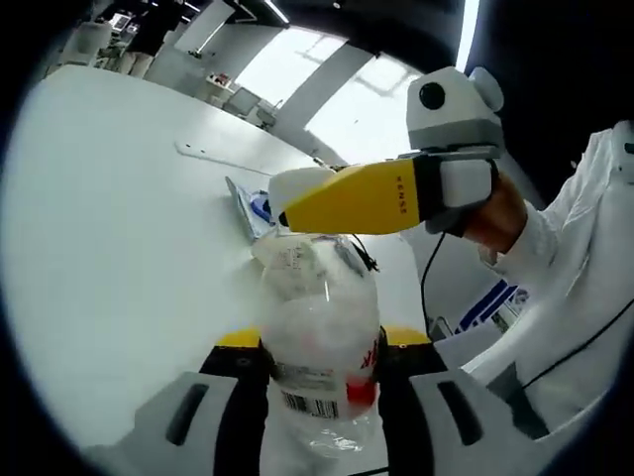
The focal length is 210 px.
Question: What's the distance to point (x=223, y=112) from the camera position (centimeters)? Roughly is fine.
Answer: 77 centimetres.

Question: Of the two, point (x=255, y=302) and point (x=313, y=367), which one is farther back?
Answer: Point (x=255, y=302).

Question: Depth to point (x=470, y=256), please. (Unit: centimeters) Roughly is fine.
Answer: 205 centimetres.

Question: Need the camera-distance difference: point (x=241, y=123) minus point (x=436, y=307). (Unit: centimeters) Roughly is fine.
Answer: -140 centimetres.

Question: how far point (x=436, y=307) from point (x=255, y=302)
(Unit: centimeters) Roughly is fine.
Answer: 266 centimetres.

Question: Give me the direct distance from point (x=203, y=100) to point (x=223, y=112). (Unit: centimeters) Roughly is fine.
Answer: 265 centimetres.

